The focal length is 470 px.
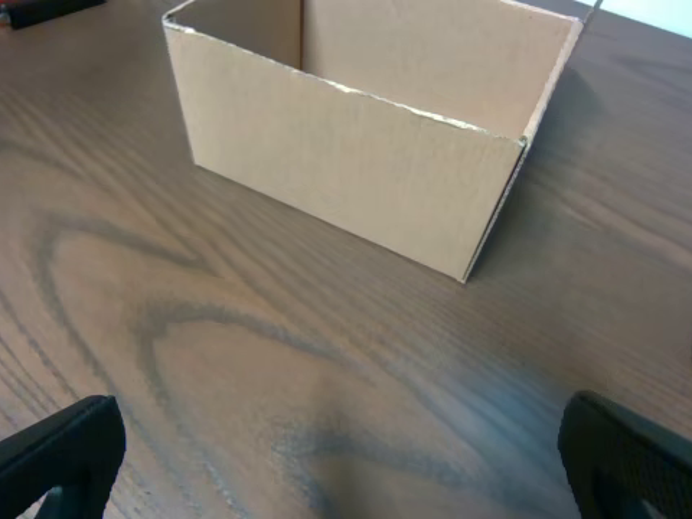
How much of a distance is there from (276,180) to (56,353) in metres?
0.149

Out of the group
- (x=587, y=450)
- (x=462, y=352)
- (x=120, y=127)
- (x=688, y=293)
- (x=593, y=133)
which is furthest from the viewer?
(x=593, y=133)

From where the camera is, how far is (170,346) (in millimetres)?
229

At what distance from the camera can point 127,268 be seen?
0.841 ft

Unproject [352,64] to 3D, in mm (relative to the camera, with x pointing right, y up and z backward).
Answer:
(5, 158, -377)

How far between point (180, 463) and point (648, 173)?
0.361 meters

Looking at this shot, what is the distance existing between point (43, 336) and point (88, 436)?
0.580 feet

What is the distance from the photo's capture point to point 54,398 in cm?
20.8

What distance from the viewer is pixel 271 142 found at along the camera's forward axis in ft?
0.870

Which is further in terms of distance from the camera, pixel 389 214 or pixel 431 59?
pixel 431 59

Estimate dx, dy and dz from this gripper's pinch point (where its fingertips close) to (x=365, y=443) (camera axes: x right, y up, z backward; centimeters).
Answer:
(1.1, -4.7, -11.4)

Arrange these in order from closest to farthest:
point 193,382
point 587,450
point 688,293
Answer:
point 587,450 < point 193,382 < point 688,293

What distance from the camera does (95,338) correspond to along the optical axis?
22.9cm

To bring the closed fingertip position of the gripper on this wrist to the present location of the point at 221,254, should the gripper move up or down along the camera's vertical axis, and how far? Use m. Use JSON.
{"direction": "up", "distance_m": 0.037}

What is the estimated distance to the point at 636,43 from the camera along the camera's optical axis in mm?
478

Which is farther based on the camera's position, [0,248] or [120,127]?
[120,127]

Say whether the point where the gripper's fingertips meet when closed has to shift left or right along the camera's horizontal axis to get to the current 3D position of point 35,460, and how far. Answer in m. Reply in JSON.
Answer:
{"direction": "left", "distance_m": 0.045}

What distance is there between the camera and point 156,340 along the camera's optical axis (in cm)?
23.0

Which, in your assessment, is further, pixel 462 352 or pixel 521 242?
pixel 521 242

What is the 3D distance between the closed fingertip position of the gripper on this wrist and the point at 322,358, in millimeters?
139

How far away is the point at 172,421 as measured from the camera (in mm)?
207

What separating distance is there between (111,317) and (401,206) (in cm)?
16.2

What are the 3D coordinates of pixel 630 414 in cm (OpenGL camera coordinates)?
(5.0, -2.7, -8.2)

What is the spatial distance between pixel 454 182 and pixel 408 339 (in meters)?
0.083

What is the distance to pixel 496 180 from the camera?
0.213m

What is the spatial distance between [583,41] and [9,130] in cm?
51.8

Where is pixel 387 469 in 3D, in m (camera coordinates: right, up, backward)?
(0.018, -0.091, -0.202)
